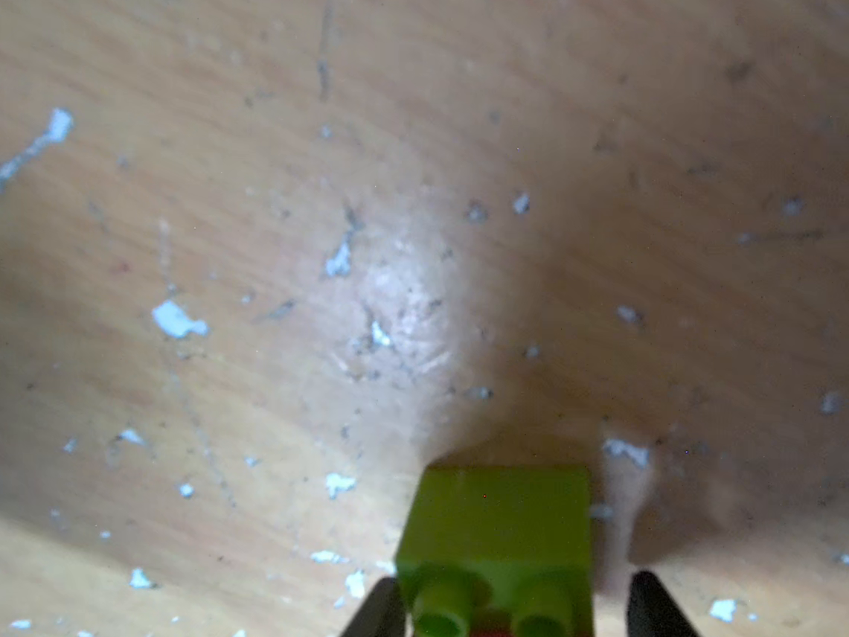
### In the real world, how wide is the green lego brick?
0.030 meters

### please estimate depth for the green lego brick
0.077 meters

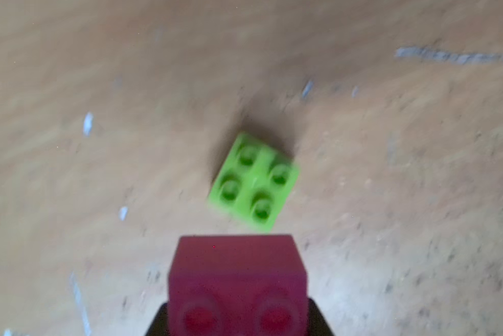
### please estimate depth for the pink lego brick at (x=238, y=304)
0.069 meters

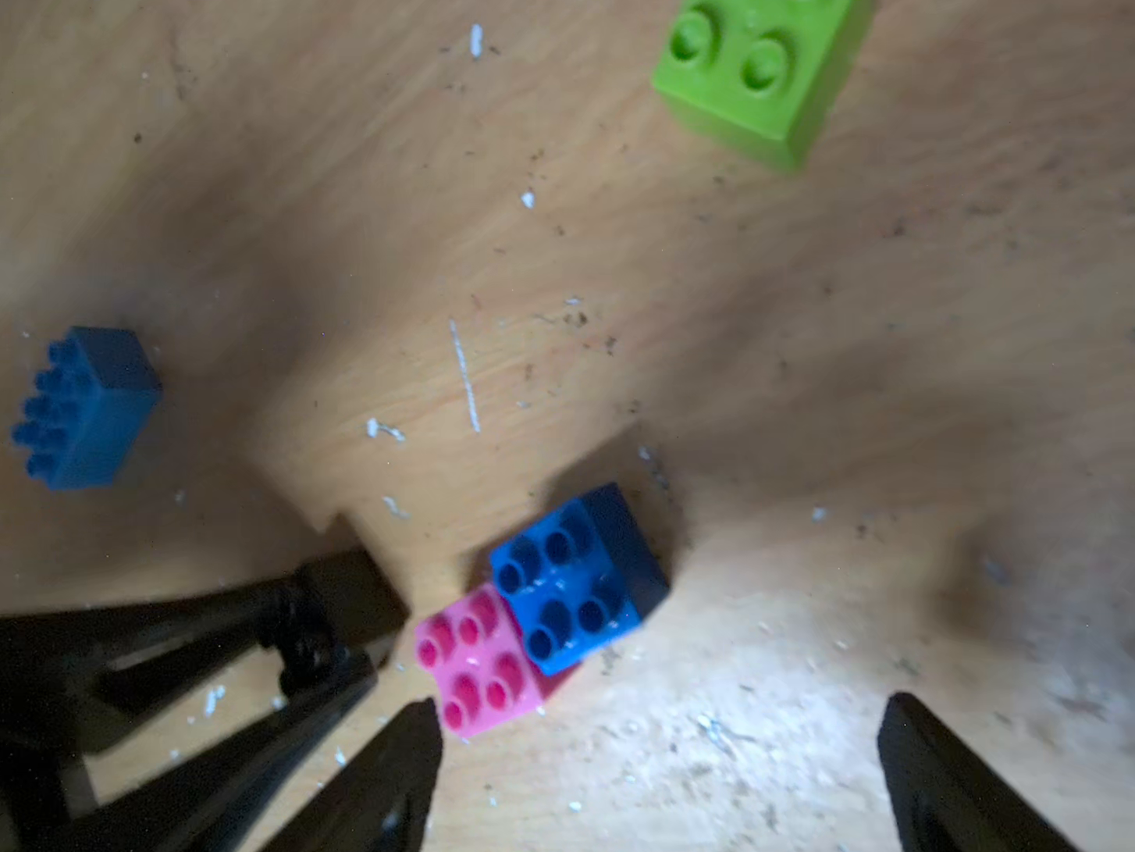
### please estimate depth for the dark blue brick at (x=582, y=582)
0.122 meters

